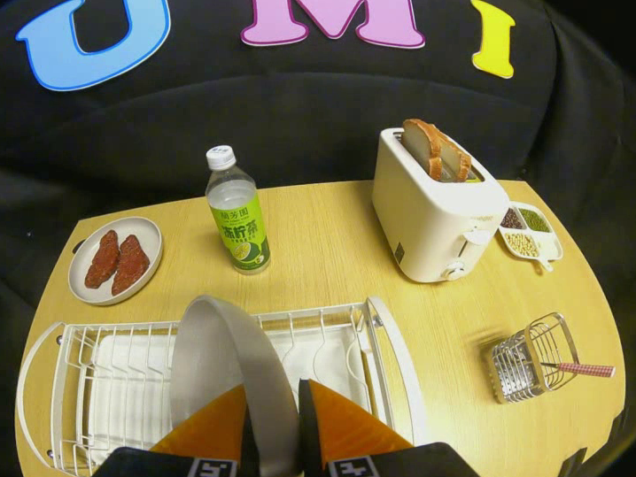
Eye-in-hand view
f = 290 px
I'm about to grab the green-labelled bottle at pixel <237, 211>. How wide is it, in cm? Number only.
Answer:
5.7
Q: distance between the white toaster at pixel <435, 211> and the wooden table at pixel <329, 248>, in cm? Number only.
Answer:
20.1
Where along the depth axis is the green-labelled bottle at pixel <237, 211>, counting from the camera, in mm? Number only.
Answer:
324
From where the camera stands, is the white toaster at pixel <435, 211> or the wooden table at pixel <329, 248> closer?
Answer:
white toaster
